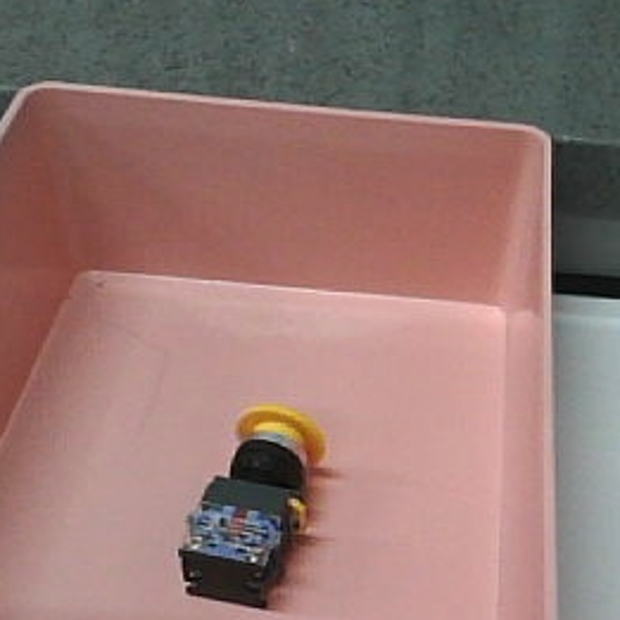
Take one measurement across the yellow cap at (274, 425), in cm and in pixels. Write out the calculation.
Physical span ≈ 3.7 cm
Opposite edges: (243, 414), (325, 444)
Span in the image = √((325 − 243)² + (444 − 414)²) = 87 px
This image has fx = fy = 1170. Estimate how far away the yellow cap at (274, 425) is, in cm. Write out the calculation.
Distance from the camera = focal length × physical span ÷ span in the image = 1170 × 3.7 ÷ 87 = 49.8 cm
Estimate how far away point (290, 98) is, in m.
0.555
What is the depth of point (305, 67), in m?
0.575
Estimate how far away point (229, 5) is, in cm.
61.3
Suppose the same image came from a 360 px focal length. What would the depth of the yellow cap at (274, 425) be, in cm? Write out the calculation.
Distance from the camera = focal length × physical span ÷ span in the image = 360 × 3.7 ÷ 87 = 15.3 cm
